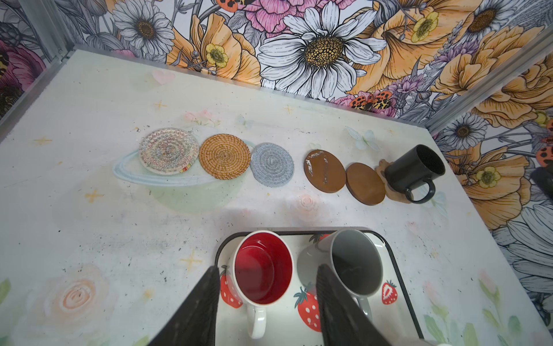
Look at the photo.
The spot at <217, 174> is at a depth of 15 inches.
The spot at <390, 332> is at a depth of 13 inches.
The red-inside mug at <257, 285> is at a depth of 12 inches.
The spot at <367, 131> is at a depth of 25 inches.
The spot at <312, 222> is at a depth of 16 inches.
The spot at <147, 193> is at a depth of 13 inches.
